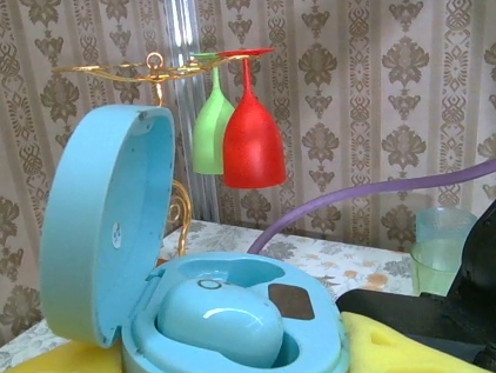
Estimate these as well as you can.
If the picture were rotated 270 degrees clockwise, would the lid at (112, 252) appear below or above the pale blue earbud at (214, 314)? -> below
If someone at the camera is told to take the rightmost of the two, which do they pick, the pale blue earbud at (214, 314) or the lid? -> the pale blue earbud
